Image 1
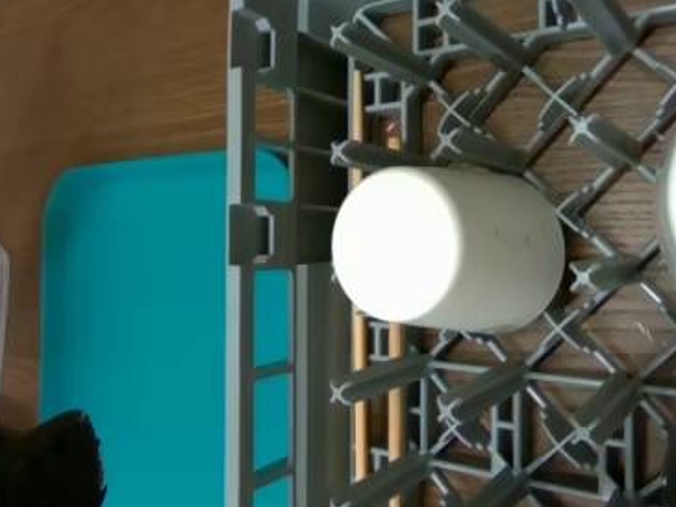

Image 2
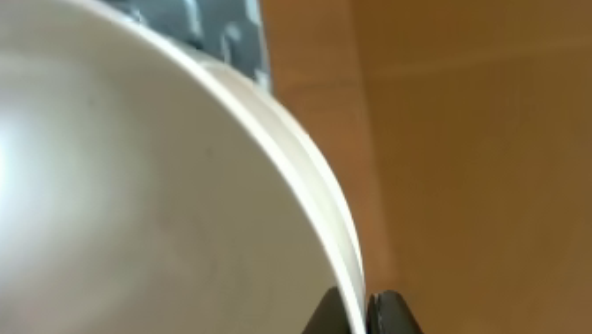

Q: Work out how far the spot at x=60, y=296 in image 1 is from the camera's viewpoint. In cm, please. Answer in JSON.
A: {"estimate_cm": 55.6}
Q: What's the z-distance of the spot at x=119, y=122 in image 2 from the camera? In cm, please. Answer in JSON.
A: {"estimate_cm": 13.7}
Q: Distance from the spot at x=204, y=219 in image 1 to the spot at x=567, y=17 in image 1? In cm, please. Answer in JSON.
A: {"estimate_cm": 28.3}
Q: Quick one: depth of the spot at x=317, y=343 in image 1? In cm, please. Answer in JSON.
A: {"estimate_cm": 33.2}
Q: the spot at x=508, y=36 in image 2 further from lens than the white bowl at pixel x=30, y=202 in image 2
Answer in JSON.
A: {"estimate": true}
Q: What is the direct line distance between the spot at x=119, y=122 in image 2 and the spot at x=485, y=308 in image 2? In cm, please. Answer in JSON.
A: {"estimate_cm": 50.2}
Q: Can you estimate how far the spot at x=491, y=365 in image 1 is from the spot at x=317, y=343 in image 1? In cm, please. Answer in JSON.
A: {"estimate_cm": 9.4}
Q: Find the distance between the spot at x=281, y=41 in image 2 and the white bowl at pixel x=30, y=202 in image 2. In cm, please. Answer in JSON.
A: {"estimate_cm": 37.7}
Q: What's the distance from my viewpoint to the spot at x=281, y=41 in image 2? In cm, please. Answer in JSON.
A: {"estimate_cm": 49.7}
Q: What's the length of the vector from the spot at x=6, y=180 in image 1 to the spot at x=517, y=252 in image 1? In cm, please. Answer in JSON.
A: {"estimate_cm": 57.3}
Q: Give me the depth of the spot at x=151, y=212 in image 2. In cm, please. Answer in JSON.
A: {"estimate_cm": 14.8}
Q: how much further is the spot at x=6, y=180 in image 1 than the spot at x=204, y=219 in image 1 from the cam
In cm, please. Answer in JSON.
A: {"estimate_cm": 18.3}
